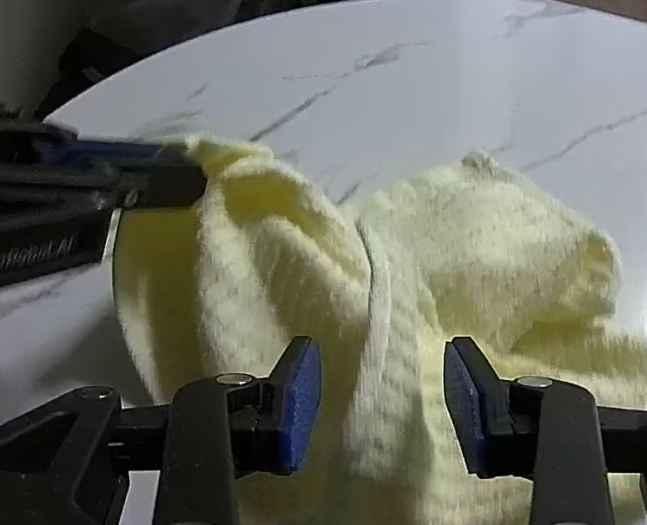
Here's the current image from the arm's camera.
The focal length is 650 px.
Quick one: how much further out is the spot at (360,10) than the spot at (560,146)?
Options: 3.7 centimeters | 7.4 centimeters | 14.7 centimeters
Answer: 14.7 centimeters
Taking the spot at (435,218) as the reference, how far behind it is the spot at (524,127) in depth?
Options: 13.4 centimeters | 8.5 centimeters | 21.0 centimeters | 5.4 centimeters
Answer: 8.5 centimeters
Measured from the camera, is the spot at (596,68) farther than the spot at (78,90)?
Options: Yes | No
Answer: No
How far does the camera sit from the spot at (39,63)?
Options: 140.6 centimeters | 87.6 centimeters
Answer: 87.6 centimeters
